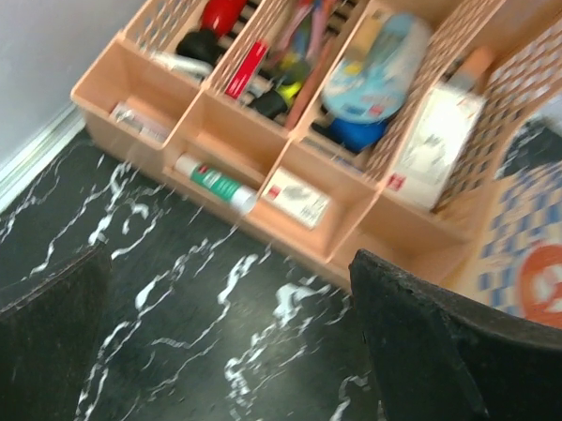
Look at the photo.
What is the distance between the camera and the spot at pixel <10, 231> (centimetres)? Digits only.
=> 33.6
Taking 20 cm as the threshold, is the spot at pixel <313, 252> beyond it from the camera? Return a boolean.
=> true
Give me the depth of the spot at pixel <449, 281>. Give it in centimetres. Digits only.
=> 33.6
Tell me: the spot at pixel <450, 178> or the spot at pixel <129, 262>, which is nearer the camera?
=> spot at pixel <129, 262>
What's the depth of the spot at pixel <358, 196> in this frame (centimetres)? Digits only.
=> 34.1
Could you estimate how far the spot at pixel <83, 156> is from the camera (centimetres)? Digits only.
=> 36.9
